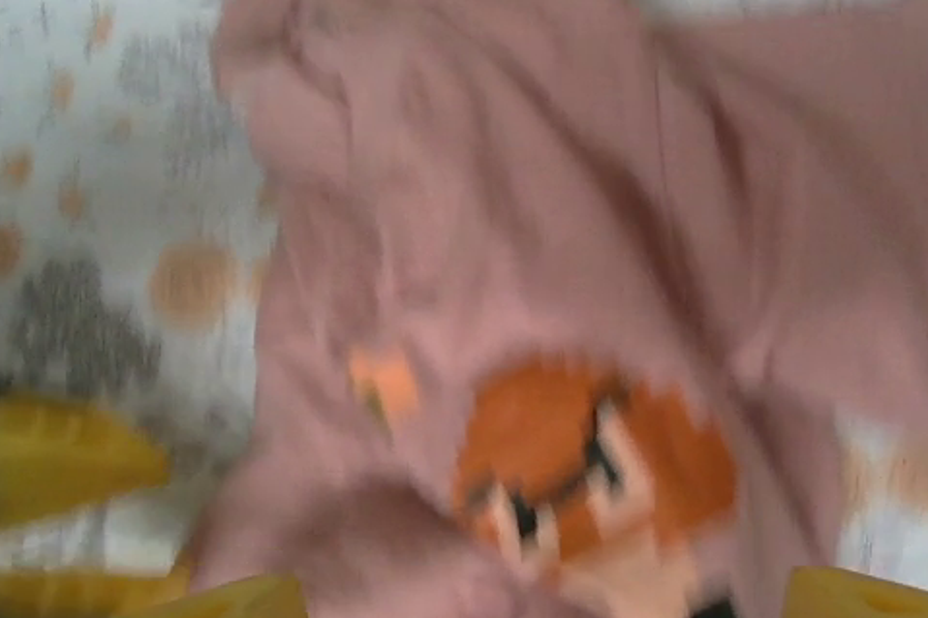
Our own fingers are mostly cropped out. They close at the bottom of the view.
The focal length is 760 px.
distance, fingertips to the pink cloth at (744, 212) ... 8.6 in.
